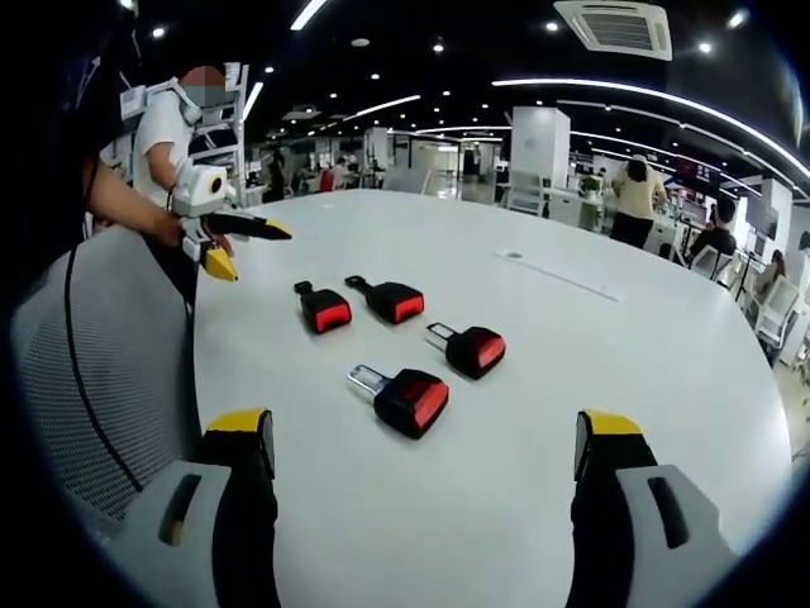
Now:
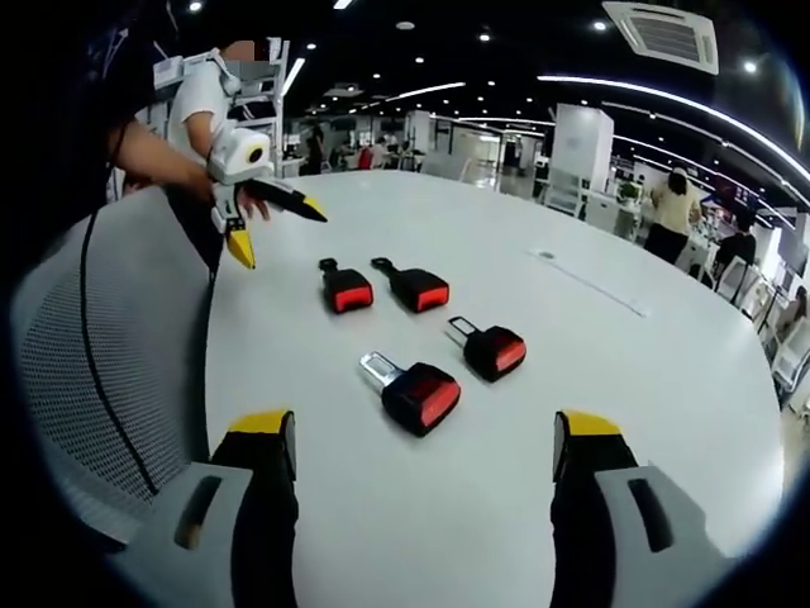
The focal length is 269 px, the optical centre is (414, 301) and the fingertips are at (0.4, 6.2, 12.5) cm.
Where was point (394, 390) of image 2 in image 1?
[385, 398]
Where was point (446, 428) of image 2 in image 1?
[439, 428]
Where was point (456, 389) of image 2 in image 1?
[444, 390]
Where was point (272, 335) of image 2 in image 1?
[258, 360]
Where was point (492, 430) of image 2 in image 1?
[485, 424]
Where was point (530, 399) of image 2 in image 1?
[518, 392]
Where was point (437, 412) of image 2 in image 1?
[429, 413]
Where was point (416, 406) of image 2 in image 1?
[408, 409]
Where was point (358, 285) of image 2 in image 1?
[336, 304]
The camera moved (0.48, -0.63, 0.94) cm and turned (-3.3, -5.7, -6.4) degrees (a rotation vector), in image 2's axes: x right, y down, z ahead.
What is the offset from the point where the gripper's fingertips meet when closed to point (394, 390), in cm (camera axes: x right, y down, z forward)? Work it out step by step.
Same point in image 1: (385, 398)
Lens distortion: small
Without the rotation = (385, 398) rotated by (3.3, 5.7, 6.4) degrees = (403, 378)
Parallax in y = 378 - 390 = -12 px
Pixels from centre = 378 - 301 = 77 px
Depth = (focal length * move down - pixels from centre * move ahead) / parallax = (269 * (-0.63) - 77 * 0.94) / (-12) = (-169.47 - 72.38) / (-12) = -241.85 / (-12) = 20.2 cm
Right of the camera: about -1.6 cm
Down from the camera: about 7.0 cm
From the fingertips = (right, down, depth) - fingertips = (-1.6, 7.0, 20.2) - (0.4, 6.2, 12.5) = (-2.0, 0.8, 7.7) cm
Between the fingers? no
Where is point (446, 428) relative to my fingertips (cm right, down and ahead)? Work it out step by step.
Same point in image 1: (439, 428)
Lens distortion: small
Without the rotation = (439, 428) rotated by (3.3, 5.7, 6.4) degrees = (452, 414)
Parallax in y = 414 - 428 = -14 px
Pixels from centre = 414 - 301 = 113 px
Depth = (focal length * move down - pixels from centre * move ahead) / parallax = (269 * (-0.63) - 113 * 0.94) / (-14) = (-169.47 - 106.22) / (-14) = -275.69 / (-14) = 19.7 cm
Right of the camera: about 2.5 cm
Down from the camera: about 10.2 cm
From the fingertips = (right, down, depth) - fingertips = (2.5, 10.2, 19.7) - (0.4, 6.2, 12.5) = (2.1, 4.0, 7.2) cm
Between the fingers? no
